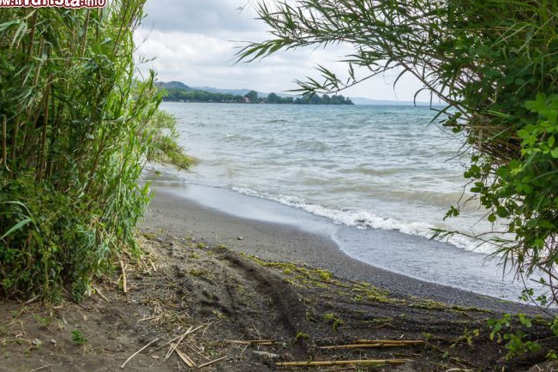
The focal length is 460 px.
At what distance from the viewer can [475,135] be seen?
8.19 ft

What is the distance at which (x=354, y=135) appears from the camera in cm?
2553

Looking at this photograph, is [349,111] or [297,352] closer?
[297,352]

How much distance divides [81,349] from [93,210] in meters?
1.02

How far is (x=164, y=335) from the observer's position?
330 centimetres

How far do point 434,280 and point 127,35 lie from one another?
166 inches

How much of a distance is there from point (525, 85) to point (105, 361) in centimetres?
284

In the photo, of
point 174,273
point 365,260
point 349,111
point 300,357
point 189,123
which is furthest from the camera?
point 349,111

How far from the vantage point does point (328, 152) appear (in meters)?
18.3

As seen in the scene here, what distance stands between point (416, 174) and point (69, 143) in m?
10.7

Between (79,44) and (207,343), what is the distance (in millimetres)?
2276

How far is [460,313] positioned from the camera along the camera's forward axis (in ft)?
12.3

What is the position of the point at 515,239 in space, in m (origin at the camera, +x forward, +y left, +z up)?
(2.50, -1.31, -0.30)

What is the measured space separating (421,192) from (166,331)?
8.00m

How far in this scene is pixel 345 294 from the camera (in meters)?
4.16

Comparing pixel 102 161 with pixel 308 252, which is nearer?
pixel 102 161

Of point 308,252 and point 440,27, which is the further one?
point 308,252

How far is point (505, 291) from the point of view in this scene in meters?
5.19

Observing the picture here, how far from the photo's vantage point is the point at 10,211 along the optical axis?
295cm

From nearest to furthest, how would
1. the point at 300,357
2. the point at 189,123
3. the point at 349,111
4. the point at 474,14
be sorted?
the point at 474,14 < the point at 300,357 < the point at 189,123 < the point at 349,111

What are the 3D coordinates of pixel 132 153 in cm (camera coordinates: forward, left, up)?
(380, 122, 27)

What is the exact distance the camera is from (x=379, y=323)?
347cm

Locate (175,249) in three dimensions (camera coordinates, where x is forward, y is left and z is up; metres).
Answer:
(5.00, 1.13, -0.69)
